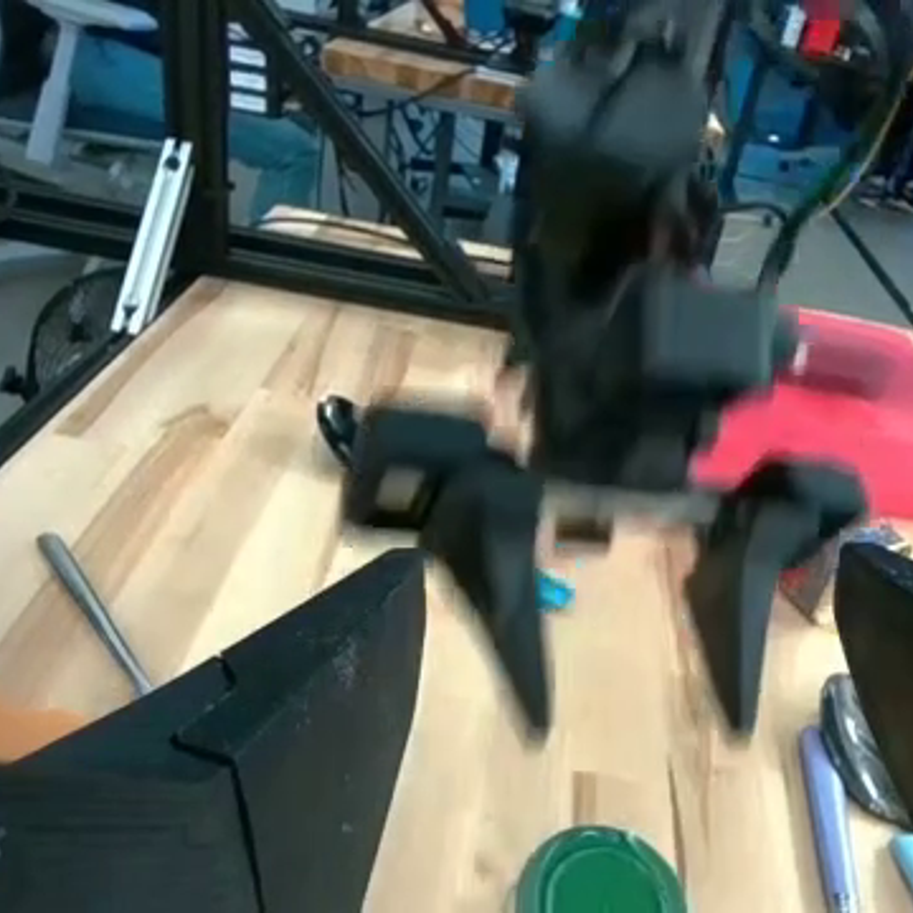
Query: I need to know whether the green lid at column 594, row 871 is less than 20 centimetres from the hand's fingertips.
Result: yes
